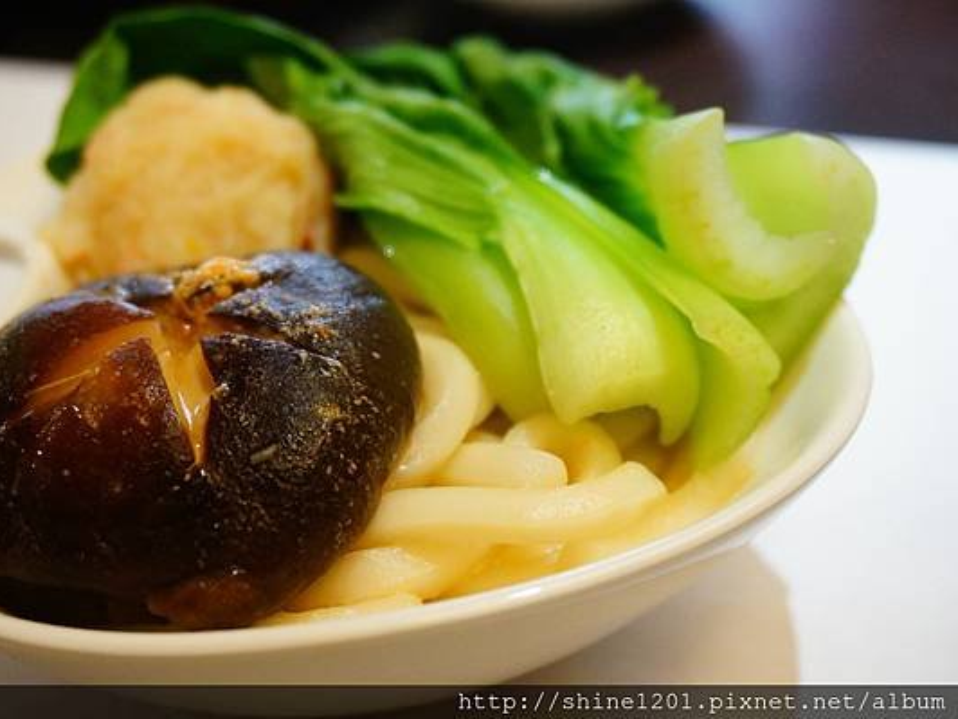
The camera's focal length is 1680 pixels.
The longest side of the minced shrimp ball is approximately 4.6 cm.
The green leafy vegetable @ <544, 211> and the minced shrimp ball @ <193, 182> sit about 6.1 cm from each other.
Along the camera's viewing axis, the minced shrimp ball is 26.6 cm out.
